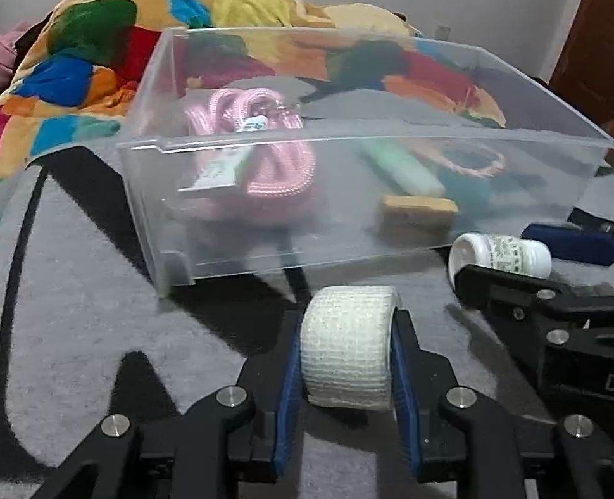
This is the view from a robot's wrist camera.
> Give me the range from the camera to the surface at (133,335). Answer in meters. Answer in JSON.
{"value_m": 0.150}
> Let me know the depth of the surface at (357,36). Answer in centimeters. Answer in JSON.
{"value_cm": 24.8}
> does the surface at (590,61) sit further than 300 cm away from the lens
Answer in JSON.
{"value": false}
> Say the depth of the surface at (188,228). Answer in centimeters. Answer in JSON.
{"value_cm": 14.7}
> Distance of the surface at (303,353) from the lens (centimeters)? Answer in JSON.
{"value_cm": 11.2}
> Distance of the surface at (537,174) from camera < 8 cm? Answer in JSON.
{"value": false}
